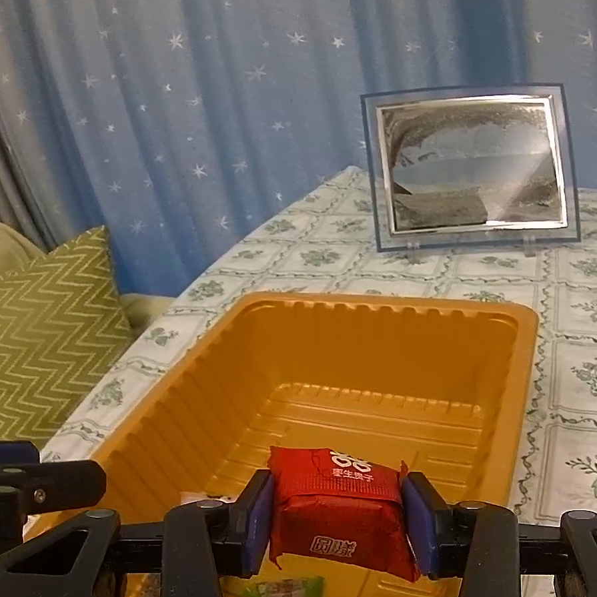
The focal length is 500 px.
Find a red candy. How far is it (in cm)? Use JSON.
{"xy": [339, 508], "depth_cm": 12.4}
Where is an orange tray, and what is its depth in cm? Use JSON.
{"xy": [387, 381], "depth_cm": 34.6}
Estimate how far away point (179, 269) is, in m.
1.14
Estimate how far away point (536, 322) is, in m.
0.28
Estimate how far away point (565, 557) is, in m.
0.08
